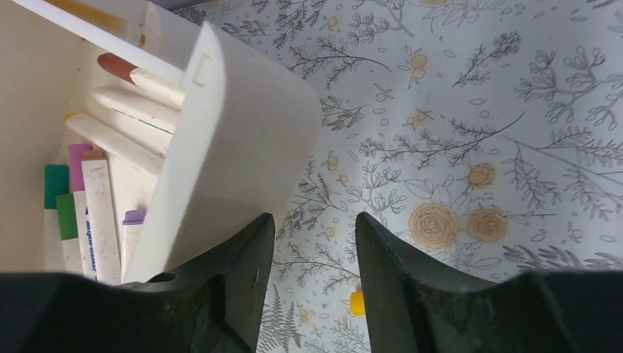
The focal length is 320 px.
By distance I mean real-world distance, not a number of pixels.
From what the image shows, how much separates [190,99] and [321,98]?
219mm

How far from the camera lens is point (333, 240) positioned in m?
0.311

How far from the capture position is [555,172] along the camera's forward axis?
227mm

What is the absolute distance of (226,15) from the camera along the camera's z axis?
0.364m

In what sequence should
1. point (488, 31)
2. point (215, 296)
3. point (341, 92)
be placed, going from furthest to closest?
1. point (341, 92)
2. point (488, 31)
3. point (215, 296)

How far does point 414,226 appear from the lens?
275mm

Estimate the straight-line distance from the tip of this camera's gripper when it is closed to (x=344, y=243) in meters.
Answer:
0.165

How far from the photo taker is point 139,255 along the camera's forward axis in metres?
0.122

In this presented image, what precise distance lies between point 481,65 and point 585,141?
0.089m

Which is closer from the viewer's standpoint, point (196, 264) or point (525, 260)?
point (196, 264)

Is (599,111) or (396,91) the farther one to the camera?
(396,91)

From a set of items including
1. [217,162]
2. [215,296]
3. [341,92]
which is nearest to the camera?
[215,296]

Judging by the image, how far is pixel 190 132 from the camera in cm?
10.5

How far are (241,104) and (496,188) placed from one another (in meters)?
0.219

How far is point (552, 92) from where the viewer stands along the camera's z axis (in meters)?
0.226

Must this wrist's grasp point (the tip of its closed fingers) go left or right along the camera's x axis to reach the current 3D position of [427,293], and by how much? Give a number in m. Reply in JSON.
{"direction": "right", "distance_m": 0.021}

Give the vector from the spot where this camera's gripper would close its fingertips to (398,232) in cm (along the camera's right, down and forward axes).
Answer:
(7.5, 2.8, 13.2)

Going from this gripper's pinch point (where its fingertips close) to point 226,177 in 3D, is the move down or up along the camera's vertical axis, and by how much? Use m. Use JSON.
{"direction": "up", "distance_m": 0.019}

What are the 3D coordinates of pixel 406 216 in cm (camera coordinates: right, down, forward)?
(8.0, 3.2, 27.7)

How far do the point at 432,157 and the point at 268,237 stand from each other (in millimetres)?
181

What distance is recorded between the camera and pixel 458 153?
0.256m

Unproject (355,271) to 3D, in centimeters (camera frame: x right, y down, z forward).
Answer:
(3.9, 8.6, 30.2)

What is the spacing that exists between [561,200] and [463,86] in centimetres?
11.0

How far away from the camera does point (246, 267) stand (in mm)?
97

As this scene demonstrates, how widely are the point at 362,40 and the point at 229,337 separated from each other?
277 mm

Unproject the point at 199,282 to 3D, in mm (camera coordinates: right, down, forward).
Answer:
(-25, 22, 70)

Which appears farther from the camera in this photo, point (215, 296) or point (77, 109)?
point (77, 109)
